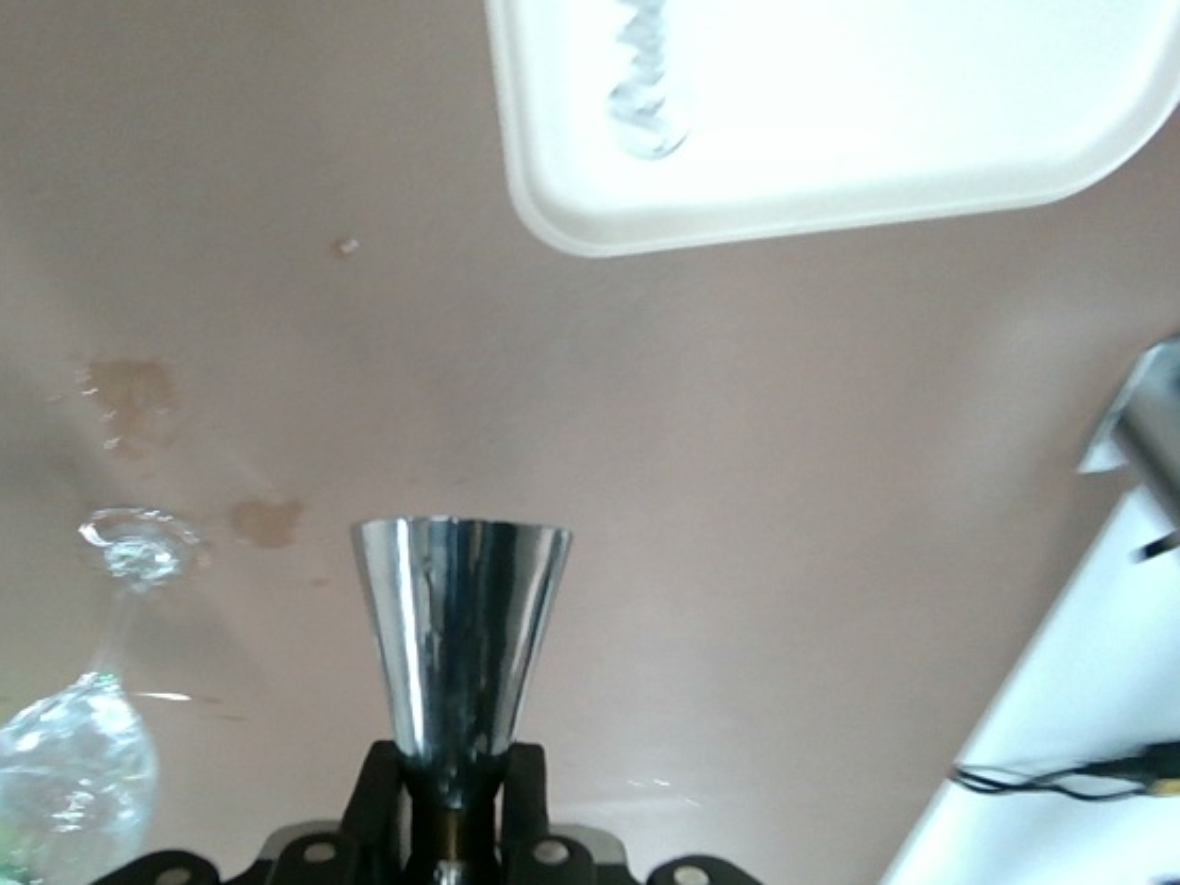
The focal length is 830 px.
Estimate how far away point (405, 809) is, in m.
0.15
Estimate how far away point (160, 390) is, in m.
0.37
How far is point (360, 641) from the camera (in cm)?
53.4
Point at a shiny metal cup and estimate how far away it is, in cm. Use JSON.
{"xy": [460, 592], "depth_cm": 13.5}
